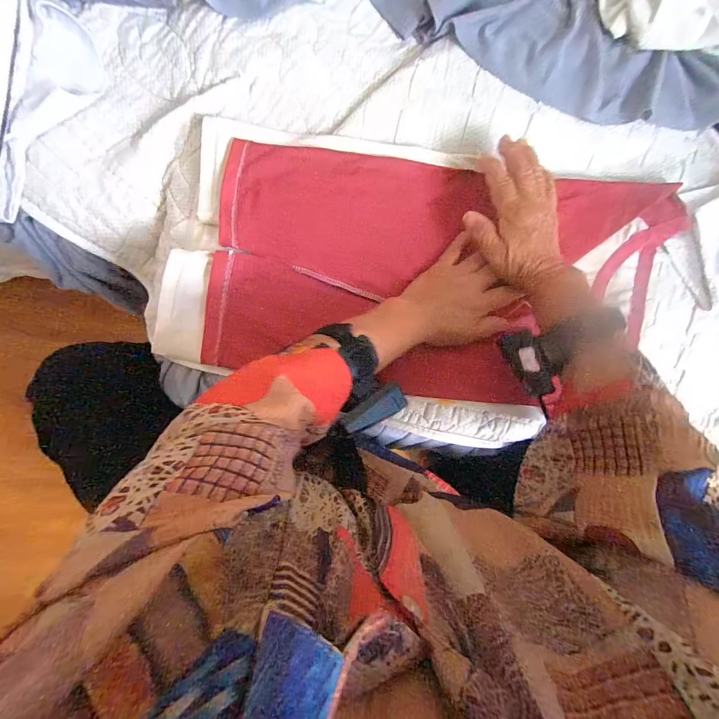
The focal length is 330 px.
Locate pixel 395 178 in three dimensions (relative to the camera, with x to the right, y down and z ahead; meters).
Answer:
(0.040, -0.201, 0.371)

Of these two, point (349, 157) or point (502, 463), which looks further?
point (502, 463)

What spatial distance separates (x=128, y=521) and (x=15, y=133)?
436 mm

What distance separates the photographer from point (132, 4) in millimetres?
354

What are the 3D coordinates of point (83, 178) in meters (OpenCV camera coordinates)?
(-0.299, -0.196, 0.361)

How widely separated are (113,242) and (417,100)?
38.3 cm

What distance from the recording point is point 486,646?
6.57 inches

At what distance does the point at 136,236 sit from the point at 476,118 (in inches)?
16.35

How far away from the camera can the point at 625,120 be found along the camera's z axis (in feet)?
1.300

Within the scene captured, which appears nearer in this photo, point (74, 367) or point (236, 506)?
point (236, 506)

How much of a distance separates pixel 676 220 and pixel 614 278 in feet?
0.350

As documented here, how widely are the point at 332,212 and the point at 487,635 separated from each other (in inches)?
14.92

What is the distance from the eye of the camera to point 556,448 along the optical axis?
0.295 meters

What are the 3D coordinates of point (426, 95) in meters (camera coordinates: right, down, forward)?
(0.075, -0.292, 0.368)

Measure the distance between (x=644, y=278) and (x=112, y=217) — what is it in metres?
0.637

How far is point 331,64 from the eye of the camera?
1.188 ft

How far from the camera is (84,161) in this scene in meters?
0.359

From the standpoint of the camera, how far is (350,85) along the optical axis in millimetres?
364

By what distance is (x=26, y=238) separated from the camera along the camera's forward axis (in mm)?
368

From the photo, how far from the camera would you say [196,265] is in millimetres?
344

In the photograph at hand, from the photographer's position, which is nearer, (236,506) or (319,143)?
(236,506)
